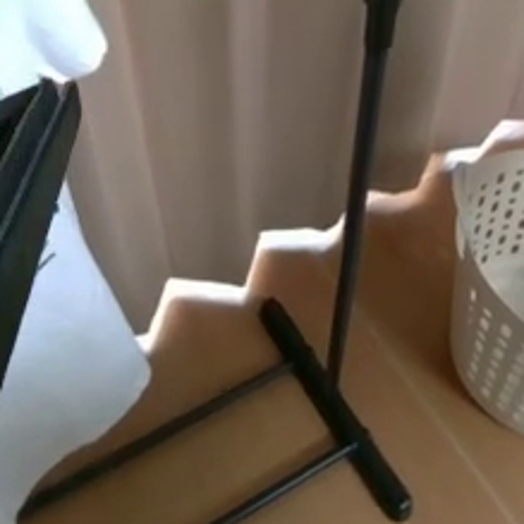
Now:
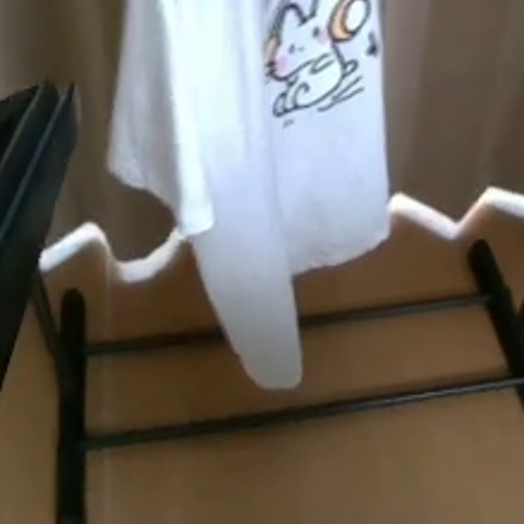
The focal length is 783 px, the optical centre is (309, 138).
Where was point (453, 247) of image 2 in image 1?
[245, 311]
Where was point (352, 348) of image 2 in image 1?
[161, 478]
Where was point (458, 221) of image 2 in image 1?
[242, 283]
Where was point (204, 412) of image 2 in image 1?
out of view
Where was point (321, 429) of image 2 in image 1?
out of view
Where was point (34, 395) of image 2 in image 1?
out of view
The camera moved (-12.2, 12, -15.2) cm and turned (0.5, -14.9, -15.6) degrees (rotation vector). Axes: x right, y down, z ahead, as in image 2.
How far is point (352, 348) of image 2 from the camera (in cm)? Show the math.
In image 1: (161, 478)
Lens distortion: small
Corrected for the turn = (161, 478) rotated by (-0.5, 14.9, 15.6) degrees = (279, 452)
Disparity in y = 452 − 348 = 104 px
Pixels from centre = 452 − 138 = 314 px
Depth = (focal length × move down − pixels from centre × move ahead) ÷ disparity = (783 × 12 − 314 × (-15.2)) ÷ 104 = (9396 − (-4772.8)) ÷ 104 = 14168.8 ÷ 104 = 136.2 cm
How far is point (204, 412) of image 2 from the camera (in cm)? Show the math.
In image 1: out of view, so can't triangulate
Depth by eye ≈ 127.0 cm
